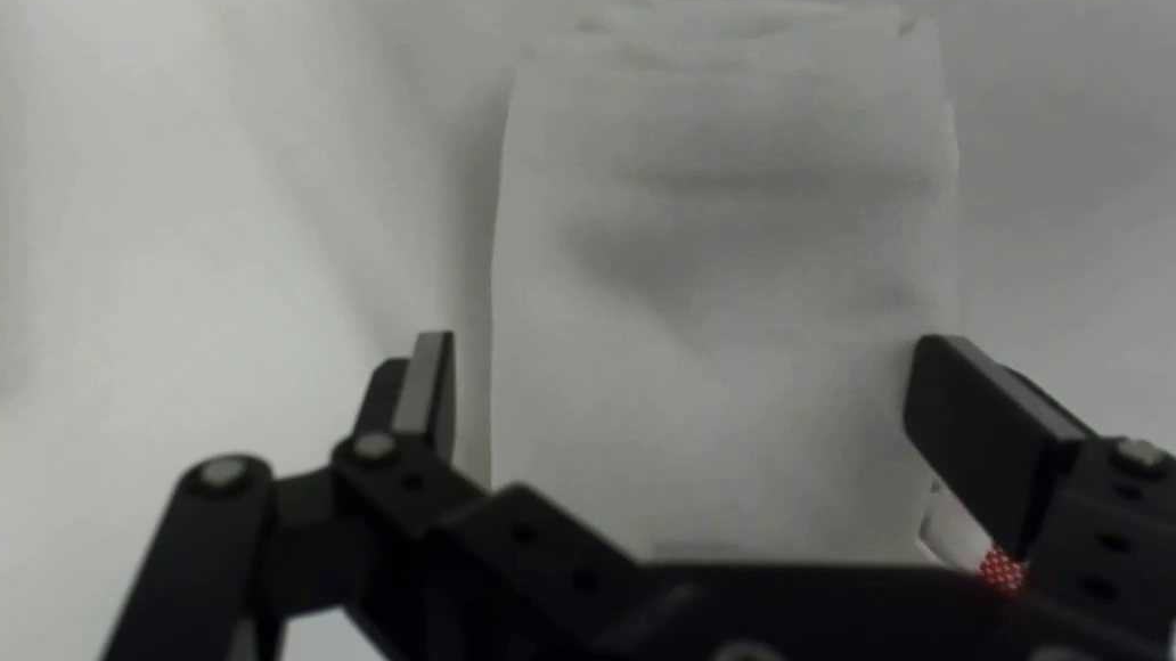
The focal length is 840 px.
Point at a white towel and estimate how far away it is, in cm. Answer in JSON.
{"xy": [725, 233], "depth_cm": 17.2}
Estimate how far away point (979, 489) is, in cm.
13.7
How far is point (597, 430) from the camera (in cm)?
17.6
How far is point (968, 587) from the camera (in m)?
0.094
